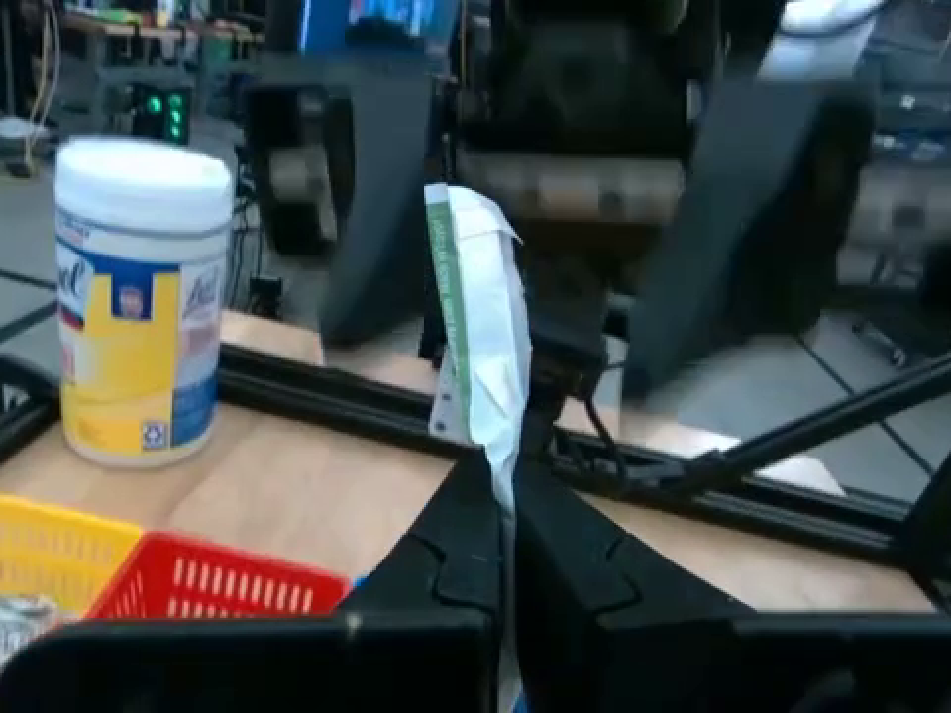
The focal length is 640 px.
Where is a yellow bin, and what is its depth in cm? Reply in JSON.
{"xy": [28, 545], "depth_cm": 33.8}
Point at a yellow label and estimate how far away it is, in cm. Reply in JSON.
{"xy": [143, 302], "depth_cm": 40.0}
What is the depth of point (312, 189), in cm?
18.5
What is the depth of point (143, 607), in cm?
33.3
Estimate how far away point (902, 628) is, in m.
0.03
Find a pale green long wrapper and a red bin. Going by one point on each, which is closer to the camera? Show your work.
Pale green long wrapper: pixel (476, 317), depth ≈ 9.9 cm
Red bin: pixel (216, 581), depth ≈ 34.0 cm
Depths: 9.9 < 34.0
Closer: pale green long wrapper
